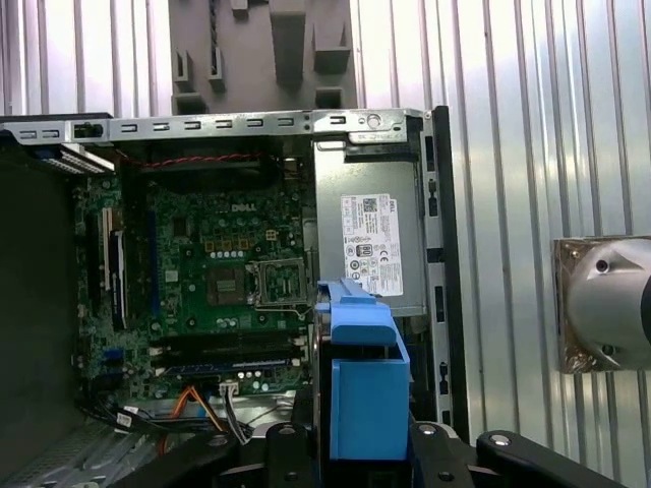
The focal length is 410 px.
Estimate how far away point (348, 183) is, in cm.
30.6
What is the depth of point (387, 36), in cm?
47.9
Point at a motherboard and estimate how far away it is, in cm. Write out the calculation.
Pixel: (214, 259)
Opposite edges: (78, 288), (309, 285)
Size in pixels = √((309 − 78)² + (288 − 285)²) = 231 px
Real size ≈ 24.6 cm
Distance from the camera = focal length × real size / size in pixels = 410 × 24.6 / 231 = 43.7 cm
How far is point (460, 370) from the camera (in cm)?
29.2
